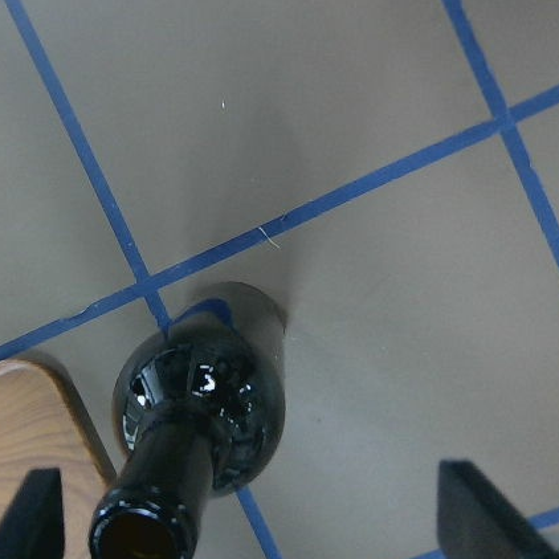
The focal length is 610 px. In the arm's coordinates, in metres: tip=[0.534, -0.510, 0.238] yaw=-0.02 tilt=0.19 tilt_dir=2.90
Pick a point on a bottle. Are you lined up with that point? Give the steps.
Bottle: pixel (203, 411)
Spot straight below the gripper: (272, 380)
Offset right in the picture ≈ -0.023 m
Offset up in the picture ≈ -0.003 m
Picture right, in the arm's axes = (cos(yaw), sin(yaw)) = (cos(-0.02), sin(-0.02)) = (1.000, -0.020)
Picture up, in the arm's axes = (-sin(yaw), cos(yaw)) = (0.020, 1.000)
Move = offset right × picture right + offset up × picture up = -0.023 × (1.000, -0.020) + (-0.003) × (0.020, 1.000) = (-0.023, -0.003) m
New position = tip + move = (0.534, -0.510) + (-0.023, -0.003) = (0.511, -0.513) m
Length of the move = √((-0.023)² + (-0.003)²) = 0.023 m
Lined up (within 0.02 m)? 0.023 ≥ 0.02, so no
